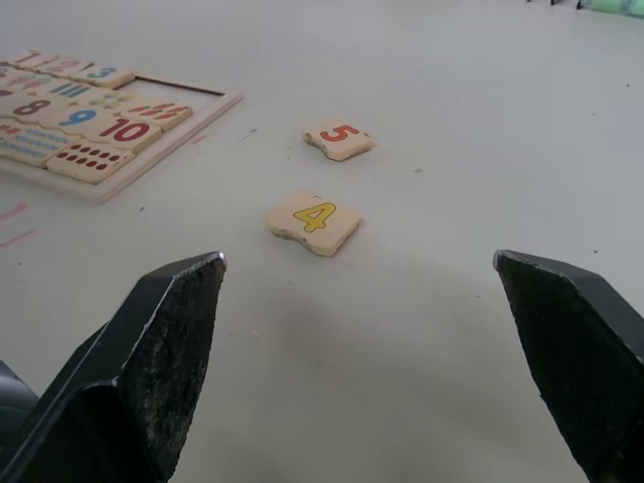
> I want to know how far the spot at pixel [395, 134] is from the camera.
23.0 centimetres.
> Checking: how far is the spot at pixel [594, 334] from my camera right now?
6.5 centimetres.
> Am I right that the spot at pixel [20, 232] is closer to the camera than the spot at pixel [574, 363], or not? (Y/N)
N.
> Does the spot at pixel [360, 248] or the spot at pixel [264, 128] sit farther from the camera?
The spot at pixel [264, 128].
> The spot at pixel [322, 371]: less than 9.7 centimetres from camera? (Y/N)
N.
